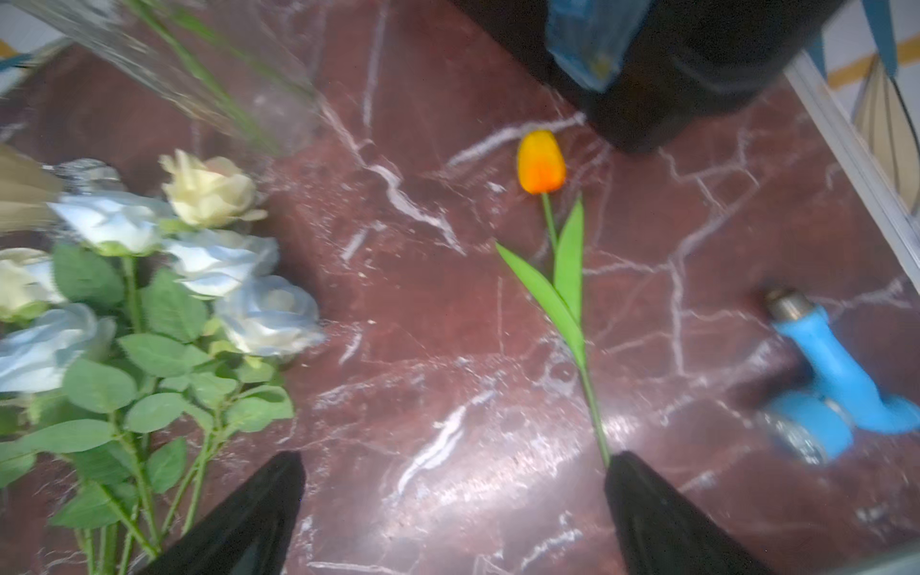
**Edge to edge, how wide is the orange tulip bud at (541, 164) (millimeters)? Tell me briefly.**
The orange tulip bud at (541, 164): about 34 mm.

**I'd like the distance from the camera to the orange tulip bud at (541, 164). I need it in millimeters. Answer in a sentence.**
The orange tulip bud at (541, 164) sits about 242 mm away.

